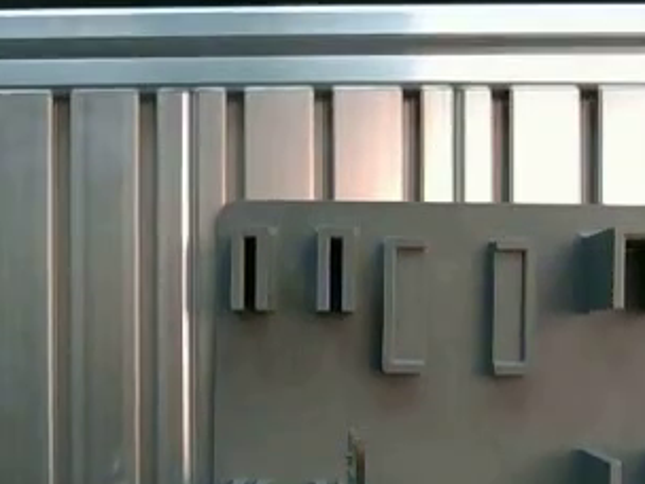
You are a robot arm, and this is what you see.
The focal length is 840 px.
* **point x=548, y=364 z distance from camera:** 0.368 m
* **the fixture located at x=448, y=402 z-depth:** 0.365 m
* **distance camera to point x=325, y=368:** 0.367 m
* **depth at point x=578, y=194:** 0.383 m
